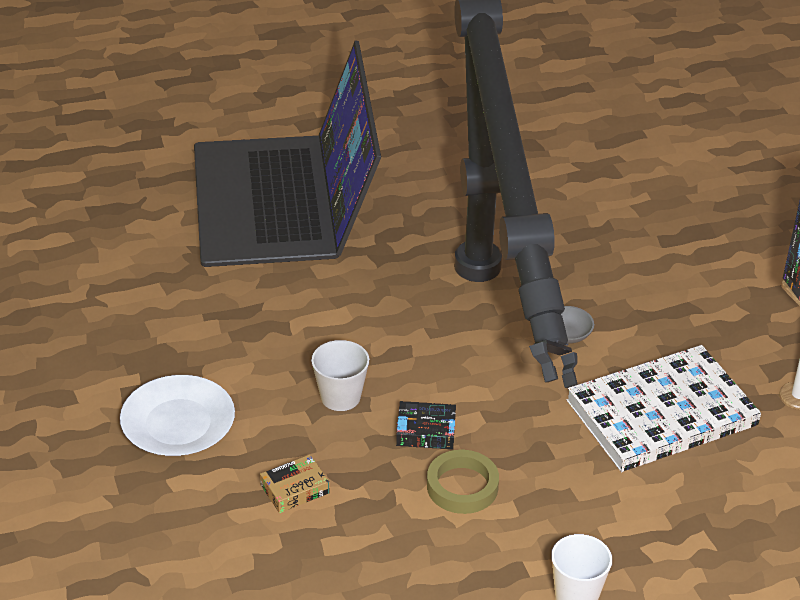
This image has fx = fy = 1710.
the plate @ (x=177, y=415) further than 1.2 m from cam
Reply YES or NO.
YES.
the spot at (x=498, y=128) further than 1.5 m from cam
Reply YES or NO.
YES.
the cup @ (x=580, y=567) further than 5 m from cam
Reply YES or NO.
NO.
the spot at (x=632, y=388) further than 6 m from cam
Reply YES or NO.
NO.
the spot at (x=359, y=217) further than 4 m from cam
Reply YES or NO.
NO.
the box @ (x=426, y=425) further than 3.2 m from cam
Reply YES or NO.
NO.
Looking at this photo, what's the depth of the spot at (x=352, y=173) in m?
2.87
